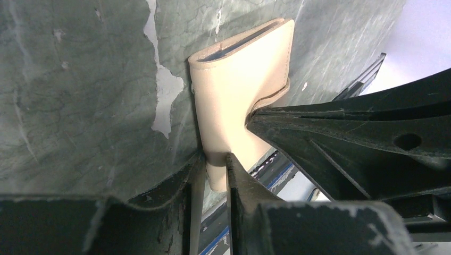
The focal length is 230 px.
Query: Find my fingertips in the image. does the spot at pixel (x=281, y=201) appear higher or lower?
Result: Lower.
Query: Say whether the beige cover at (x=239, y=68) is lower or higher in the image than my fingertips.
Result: Higher.
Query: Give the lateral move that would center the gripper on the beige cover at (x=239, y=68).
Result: 1.3 cm to the right.
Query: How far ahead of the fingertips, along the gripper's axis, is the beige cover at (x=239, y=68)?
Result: 1.5 cm.
